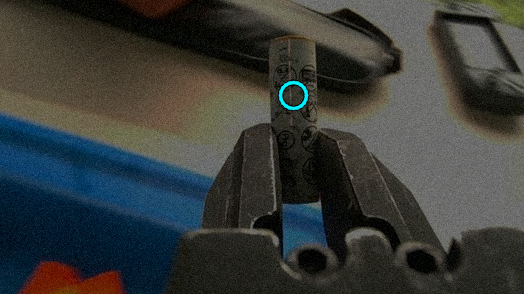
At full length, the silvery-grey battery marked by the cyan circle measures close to 5cm.
